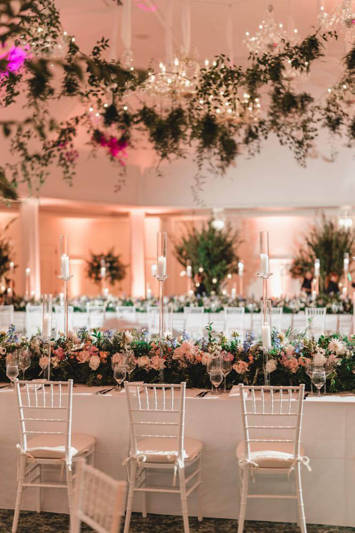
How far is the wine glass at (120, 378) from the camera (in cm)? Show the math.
Endpoints: (119, 365), (119, 388)
True span ≈ 16.0 cm
Span in the image = 388 − 365 = 23 px
Focal length ≈ 640 px
Distance = focal length × true span ÷ span in the image = 640 × 16.0 ÷ 23 = 445.2 cm
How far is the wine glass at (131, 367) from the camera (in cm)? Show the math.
Endpoints: (128, 351), (129, 381)
True span ≈ 21.9 cm
Span in the image = √((129 − 128)² + (381 − 351)²) = 30 px
Distance = focal length × true span ÷ span in the image = 640 × 21.9 ÷ 30 = 467.2 cm
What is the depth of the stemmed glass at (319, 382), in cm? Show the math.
Endpoints: (319, 366), (319, 394)
True span ≈ 18.6 cm
Span in the image = 394 − 366 = 28 px
Distance = focal length × true span ÷ span in the image = 640 × 18.6 ÷ 28 = 425.1 cm
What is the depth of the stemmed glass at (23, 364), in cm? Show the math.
Endpoints: (24, 348), (23, 379)
True span ≈ 23.1 cm
Span in the image = √((24 − 23)² + (379 − 348)²) = 31 px
Distance = focal length × true span ÷ span in the image = 640 × 23.1 ÷ 31 = 476.9 cm
